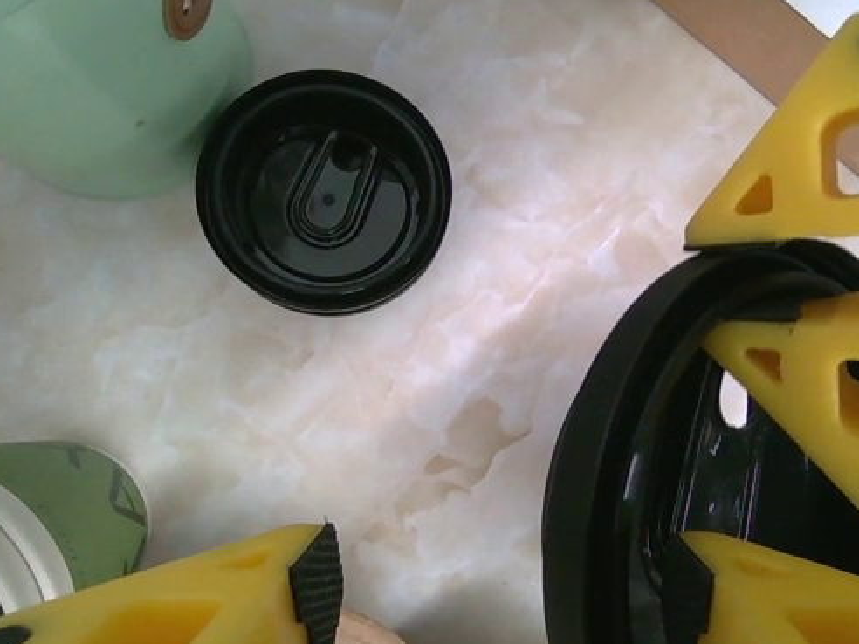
Imagine sliding the black lid near <322, 178> to where the mint-green cup near <84, 498> is: how far left/right, up/down and forward/back does it go, by the camera's axes?

left 58 millimeters / down 107 millimeters / back 57 millimeters

Is the black lid too wide to fit in a gripper that opens to 60 millimeters? Write 1 for yes and 0 for no.

1

